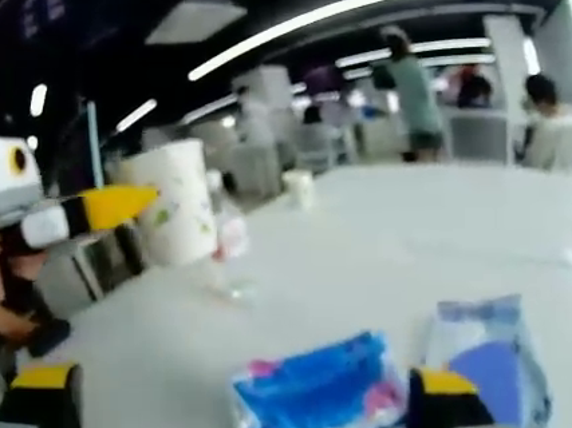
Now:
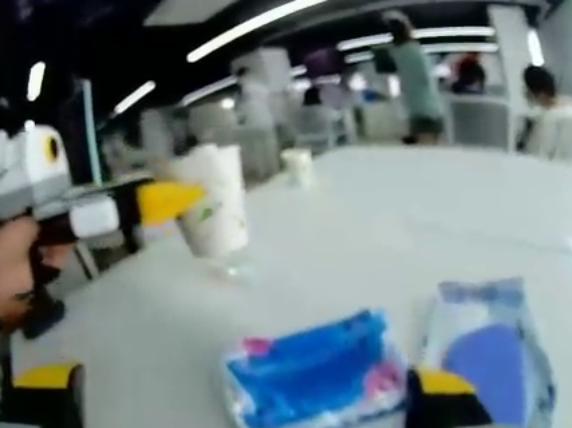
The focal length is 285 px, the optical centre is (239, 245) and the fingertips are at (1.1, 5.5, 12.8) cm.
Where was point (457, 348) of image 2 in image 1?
[455, 364]
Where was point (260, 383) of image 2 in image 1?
[265, 403]
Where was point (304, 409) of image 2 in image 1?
[308, 427]
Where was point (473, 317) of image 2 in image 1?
[471, 335]
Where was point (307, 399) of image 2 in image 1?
[311, 417]
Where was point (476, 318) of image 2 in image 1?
[473, 336]
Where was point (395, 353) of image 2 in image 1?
[394, 373]
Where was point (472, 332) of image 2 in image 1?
[469, 349]
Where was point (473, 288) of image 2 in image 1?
[471, 307]
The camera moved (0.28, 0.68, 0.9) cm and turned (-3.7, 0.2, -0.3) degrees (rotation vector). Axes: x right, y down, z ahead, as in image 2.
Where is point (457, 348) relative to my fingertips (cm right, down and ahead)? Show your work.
Match in image 1: (455, 364)
Lens distortion: too large to triangulate
Depth by eye ≈ 16.5 cm
Right of the camera ≈ 17.2 cm
Down from the camera ≈ 8.2 cm
From the fingertips = (right, down, depth) − fingertips = (17.2, 8.2, 16.5) − (1.1, 5.5, 12.8) = (16.1, 2.7, 3.7) cm
Would the fingertips close on that exact spot? no
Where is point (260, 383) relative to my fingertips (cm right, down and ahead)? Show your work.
Match in image 1: (265, 403)
Lens distortion: too large to triangulate
Depth by eye ≈ 19.4 cm
Right of the camera ≈ 1.6 cm
Down from the camera ≈ 10.3 cm
From the fingertips = (right, down, depth) − fingertips = (1.6, 10.3, 19.4) − (1.1, 5.5, 12.8) = (0.5, 4.8, 6.6) cm
Would the fingertips close on that exact spot? no
